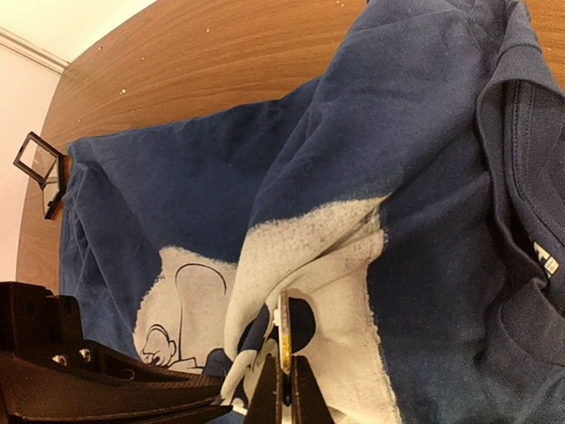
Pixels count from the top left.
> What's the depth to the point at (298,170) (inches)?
Around 5.1 in.
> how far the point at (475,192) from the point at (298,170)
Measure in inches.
Roughly 3.3 in.
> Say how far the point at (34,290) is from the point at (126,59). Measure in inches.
Just about 14.3 in.
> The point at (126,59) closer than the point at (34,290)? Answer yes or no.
No
